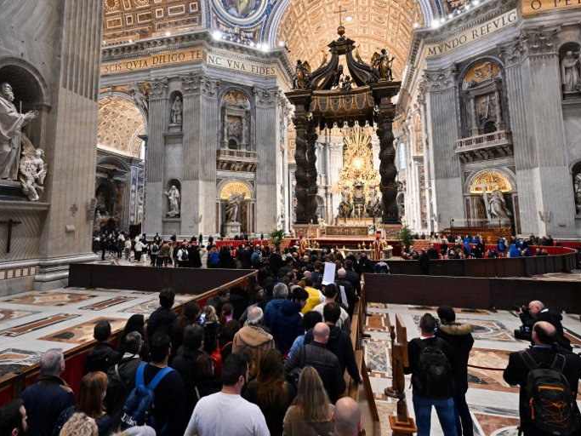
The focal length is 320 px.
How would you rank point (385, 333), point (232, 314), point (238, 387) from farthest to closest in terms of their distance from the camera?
1. point (385, 333)
2. point (232, 314)
3. point (238, 387)

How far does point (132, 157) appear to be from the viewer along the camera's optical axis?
30446 mm

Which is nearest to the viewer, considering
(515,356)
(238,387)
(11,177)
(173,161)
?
(238,387)

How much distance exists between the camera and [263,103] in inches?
885

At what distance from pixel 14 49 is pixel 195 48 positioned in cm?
1402

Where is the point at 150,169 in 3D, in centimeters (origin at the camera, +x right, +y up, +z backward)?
(-873, 308, -2073)

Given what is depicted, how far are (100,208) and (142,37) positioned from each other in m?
14.3

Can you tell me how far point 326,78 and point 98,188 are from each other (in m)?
22.6

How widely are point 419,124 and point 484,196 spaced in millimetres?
9502

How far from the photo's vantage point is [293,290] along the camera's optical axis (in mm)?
3609

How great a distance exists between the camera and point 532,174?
15.0 meters

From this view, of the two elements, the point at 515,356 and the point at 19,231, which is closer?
the point at 515,356

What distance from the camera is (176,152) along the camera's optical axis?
20787 mm

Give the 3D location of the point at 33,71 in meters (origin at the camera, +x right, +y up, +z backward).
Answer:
(-6.60, 3.76, -8.63)

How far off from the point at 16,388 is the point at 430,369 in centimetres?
301

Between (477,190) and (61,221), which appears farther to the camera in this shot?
(477,190)

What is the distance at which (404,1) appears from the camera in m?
21.9

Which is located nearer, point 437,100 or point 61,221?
point 61,221

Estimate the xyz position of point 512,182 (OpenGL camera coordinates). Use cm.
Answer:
(1142, 181, -1611)

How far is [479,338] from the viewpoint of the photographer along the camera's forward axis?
493 centimetres

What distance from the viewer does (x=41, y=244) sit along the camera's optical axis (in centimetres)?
871

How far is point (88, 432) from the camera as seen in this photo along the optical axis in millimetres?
1341

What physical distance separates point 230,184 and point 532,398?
20750 mm
